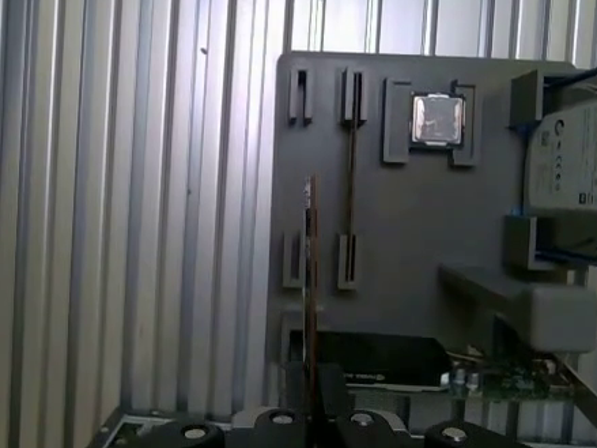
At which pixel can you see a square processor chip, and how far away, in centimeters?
(437, 119), 35.7 centimeters

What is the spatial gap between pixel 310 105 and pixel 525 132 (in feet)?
0.48

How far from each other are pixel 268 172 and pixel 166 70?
10.0 cm

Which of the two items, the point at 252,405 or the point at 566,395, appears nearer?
the point at 566,395

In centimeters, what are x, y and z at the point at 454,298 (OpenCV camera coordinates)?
(10.7, 5.1, 37.6)

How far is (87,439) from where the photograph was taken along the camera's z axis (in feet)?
1.23

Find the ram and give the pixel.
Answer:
(309, 274)

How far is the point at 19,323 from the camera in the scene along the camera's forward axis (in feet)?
1.22

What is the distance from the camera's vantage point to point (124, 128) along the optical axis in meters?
0.37

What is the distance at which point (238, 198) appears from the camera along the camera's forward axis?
0.37 meters

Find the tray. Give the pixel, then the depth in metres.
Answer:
(404, 248), 0.372 metres

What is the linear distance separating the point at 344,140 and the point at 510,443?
0.28m

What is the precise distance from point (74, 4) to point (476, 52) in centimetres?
28.1

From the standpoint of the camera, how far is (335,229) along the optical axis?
14.53 inches

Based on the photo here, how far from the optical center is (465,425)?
118 millimetres

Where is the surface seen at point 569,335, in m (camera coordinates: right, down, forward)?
(0.117, 0.048, 0.240)

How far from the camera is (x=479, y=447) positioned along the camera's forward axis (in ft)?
0.36

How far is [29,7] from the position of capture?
0.36m

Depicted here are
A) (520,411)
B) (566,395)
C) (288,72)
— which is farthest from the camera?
(520,411)

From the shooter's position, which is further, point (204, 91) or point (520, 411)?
point (520, 411)
